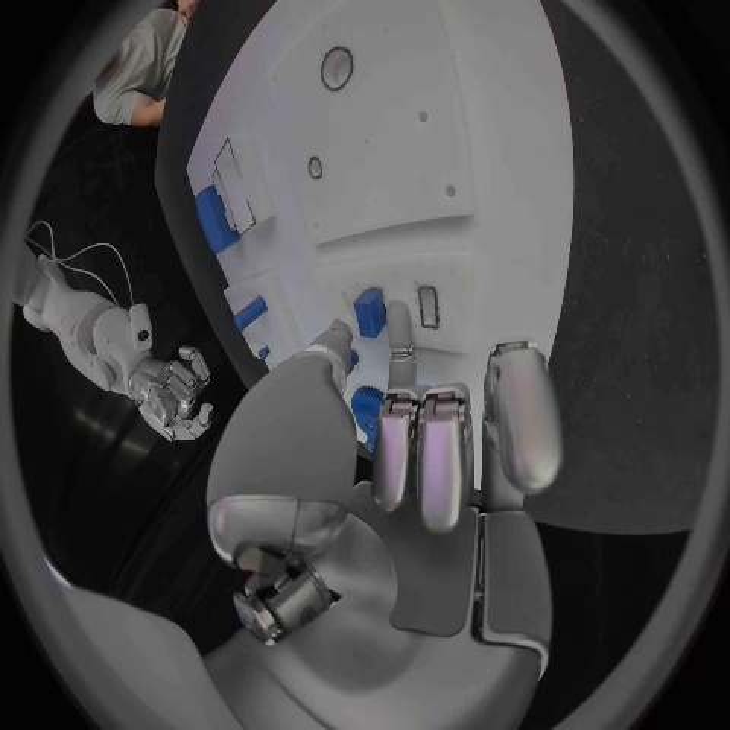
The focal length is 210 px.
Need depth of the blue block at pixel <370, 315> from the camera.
12.1 cm
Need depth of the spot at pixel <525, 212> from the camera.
6.9 cm
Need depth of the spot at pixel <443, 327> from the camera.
11.6 cm
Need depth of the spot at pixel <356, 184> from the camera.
9.6 cm
